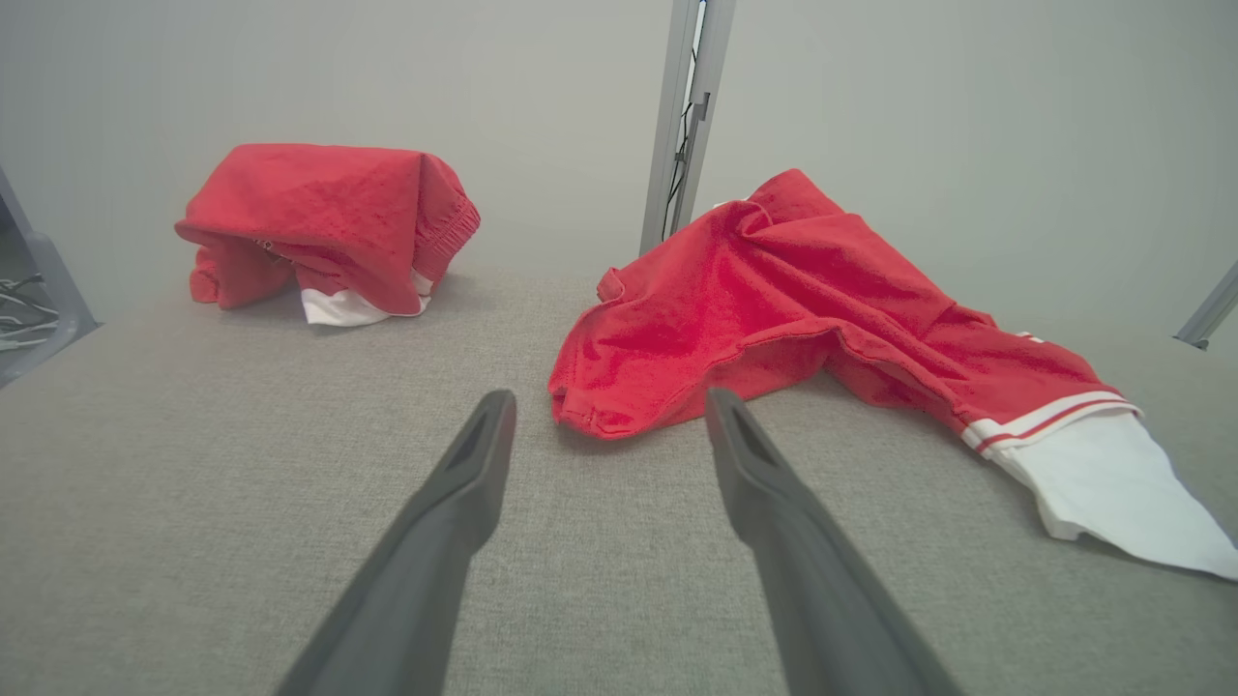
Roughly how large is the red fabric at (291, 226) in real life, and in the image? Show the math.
Real span ≈ 16.7 cm
Edge pixels: (177, 223), (472, 233)
Span in the image = √((472 - 177)² + (233 - 223)²) = 295 px
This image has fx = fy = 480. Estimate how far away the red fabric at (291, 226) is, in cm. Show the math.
Distance from the camera = focal length · real span / span in the image = 480 · 16.7 / 295 = 27.2 cm
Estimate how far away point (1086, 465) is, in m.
0.248
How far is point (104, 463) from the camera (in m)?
0.208
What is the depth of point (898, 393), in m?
0.281
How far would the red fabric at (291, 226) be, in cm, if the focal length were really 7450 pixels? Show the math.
Distance from the camera = focal length · real span / span in the image = 7450 · 16.7 / 295 = 421.7 cm
